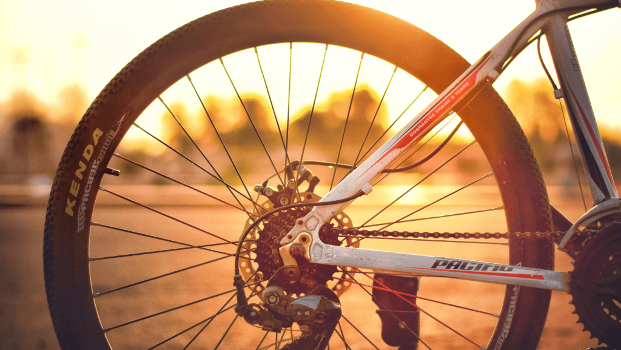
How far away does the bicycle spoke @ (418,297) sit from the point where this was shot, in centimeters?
60
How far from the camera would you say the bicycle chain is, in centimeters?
56
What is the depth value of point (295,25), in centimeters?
56
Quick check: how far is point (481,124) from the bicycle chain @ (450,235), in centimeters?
14
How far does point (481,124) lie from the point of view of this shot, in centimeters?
57
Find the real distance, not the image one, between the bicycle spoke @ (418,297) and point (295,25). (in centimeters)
38
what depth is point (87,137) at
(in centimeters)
55
